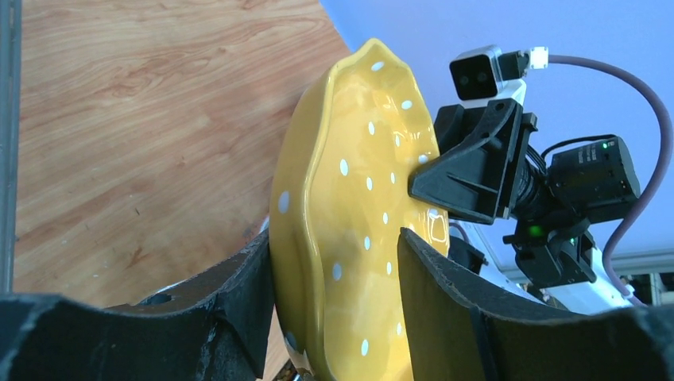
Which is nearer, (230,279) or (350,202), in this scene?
(230,279)

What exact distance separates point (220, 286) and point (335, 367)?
0.079 meters

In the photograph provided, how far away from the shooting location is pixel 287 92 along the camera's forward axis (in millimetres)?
528

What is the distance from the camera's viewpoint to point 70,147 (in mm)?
329

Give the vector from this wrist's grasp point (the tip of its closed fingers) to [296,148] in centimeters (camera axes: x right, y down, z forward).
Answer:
(-1.6, -3.4, -2.2)

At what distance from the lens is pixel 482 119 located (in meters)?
0.273

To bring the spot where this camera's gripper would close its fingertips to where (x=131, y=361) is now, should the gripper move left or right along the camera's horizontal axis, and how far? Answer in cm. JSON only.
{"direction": "left", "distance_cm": 2.9}

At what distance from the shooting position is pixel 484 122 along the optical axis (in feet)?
0.882

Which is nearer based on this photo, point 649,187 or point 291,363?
point 649,187

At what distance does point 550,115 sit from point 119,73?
65.0cm

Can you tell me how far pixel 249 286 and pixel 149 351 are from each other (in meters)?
0.044

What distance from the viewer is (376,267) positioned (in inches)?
7.24

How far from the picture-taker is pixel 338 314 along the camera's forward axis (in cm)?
14.9

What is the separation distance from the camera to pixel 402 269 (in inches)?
5.41

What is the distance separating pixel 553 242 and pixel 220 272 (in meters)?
0.344

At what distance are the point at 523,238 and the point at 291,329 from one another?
0.307 metres

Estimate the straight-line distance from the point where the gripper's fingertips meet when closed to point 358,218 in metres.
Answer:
0.024

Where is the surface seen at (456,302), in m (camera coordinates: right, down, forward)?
(0.025, 0.024, 0.075)

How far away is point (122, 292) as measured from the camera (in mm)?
325

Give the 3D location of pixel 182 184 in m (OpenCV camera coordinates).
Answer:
(-0.182, -0.011, 0.388)

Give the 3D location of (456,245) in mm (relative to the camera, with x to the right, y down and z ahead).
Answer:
(156, 71, 473)

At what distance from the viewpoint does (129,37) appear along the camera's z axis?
0.393 metres

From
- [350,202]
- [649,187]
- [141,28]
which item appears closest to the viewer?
[350,202]

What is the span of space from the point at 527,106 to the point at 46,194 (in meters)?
0.687

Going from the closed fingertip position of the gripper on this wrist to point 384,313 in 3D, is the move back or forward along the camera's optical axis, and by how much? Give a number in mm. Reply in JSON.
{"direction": "forward", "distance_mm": 38}

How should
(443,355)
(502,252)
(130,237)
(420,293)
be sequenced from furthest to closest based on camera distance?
(502,252)
(130,237)
(420,293)
(443,355)

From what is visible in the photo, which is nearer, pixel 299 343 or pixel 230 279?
pixel 230 279
